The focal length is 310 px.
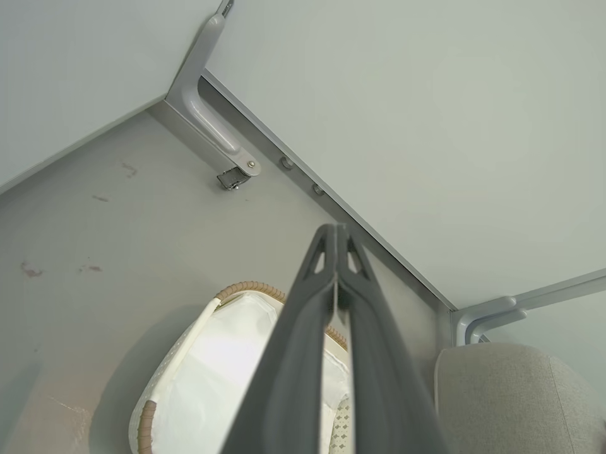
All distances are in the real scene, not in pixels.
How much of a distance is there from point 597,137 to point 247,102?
2.151 ft

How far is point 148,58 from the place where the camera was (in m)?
0.393

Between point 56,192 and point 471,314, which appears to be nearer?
point 56,192

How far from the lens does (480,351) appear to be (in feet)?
1.977

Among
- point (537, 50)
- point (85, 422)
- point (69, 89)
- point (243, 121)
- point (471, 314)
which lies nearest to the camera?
point (69, 89)

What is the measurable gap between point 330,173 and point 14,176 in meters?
0.527

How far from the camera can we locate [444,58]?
0.475 meters

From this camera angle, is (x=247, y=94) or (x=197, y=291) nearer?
(x=197, y=291)

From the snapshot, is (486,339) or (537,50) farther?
(486,339)

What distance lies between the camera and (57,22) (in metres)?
0.234

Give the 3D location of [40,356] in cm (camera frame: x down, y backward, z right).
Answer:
(15.1, -37.0, -30.4)

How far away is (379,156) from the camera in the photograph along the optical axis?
634mm

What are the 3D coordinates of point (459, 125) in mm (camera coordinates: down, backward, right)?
(-189, -539, 290)

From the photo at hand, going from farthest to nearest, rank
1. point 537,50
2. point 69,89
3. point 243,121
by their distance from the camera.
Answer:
1. point 243,121
2. point 537,50
3. point 69,89

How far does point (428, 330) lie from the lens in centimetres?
88.6

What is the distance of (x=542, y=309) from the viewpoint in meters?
0.792

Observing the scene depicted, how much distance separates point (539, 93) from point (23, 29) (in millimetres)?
642

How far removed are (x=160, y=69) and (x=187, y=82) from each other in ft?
0.240

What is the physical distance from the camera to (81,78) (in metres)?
0.316

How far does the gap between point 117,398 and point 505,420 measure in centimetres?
58.0

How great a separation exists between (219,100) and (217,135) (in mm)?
214

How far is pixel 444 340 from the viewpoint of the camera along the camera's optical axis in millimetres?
906

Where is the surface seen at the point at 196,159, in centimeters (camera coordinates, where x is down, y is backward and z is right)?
(-13.5, -62.5, -21.0)
